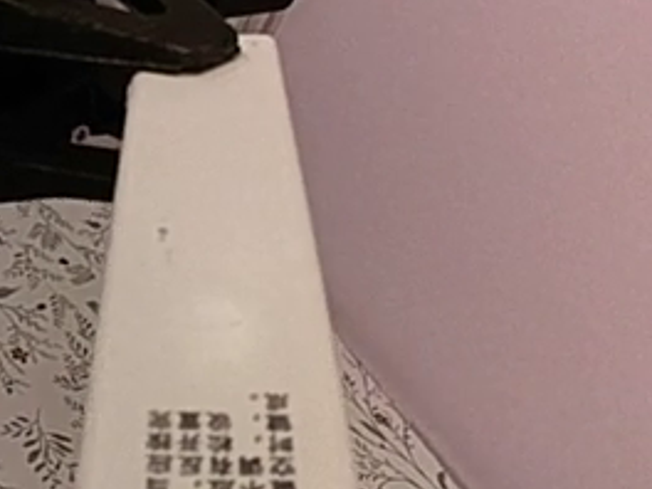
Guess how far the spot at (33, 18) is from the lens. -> 150 millimeters
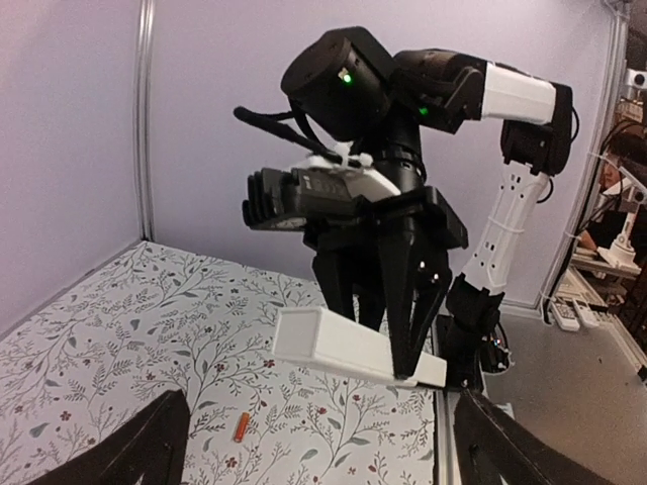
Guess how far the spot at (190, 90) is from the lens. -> 699 millimeters
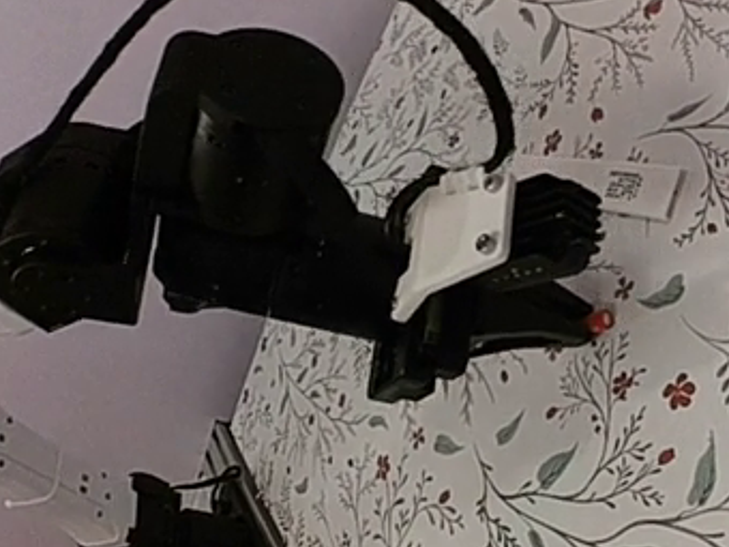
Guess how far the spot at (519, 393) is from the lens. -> 396 millimeters
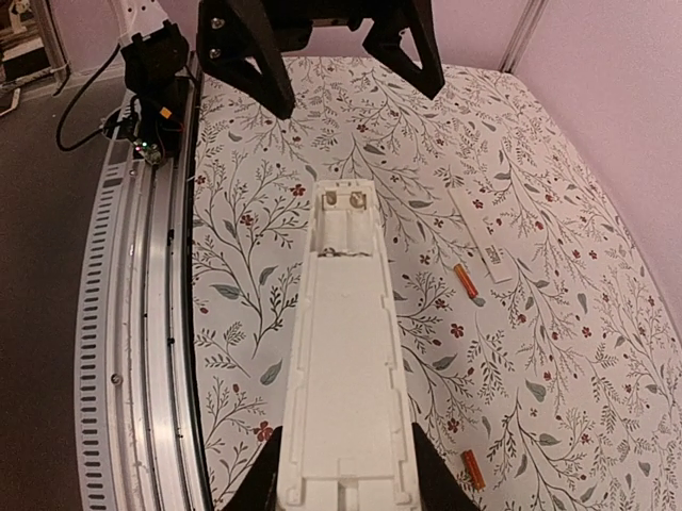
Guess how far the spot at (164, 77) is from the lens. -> 412 millimeters
